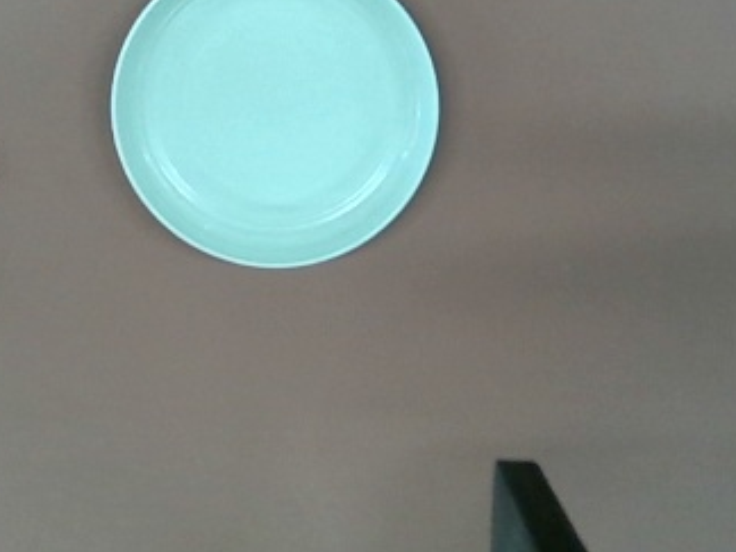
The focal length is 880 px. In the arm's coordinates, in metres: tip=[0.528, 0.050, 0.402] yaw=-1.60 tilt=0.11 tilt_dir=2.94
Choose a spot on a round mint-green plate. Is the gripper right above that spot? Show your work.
Round mint-green plate: at (273, 76)
Where the gripper would land: (289, 111)
Error right in the image ≈ -0.010 m
Error up in the image ≈ 0.023 m
Image right, in the arm's axes = (cos(yaw), sin(yaw)) = (cos(-1.60), sin(-1.60)) = (-0.029, -1.000)
Image up, in the arm's axes = (-sin(yaw), cos(yaw)) = (1.000, -0.029)
Move = error right × image right + error up × image up = -0.010 × (-0.029, -1.000) + 0.023 × (1.000, -0.029) = (0.023, 0.009) m
New position = tip + move = (0.528, 0.050) + (0.023, 0.009) = (0.551, 0.059) m
Length of the move = √(0.023² + 0.009²) = 0.025 m
Lined up (within 0.02 m)? 0.025 ≥ 0.02, so no
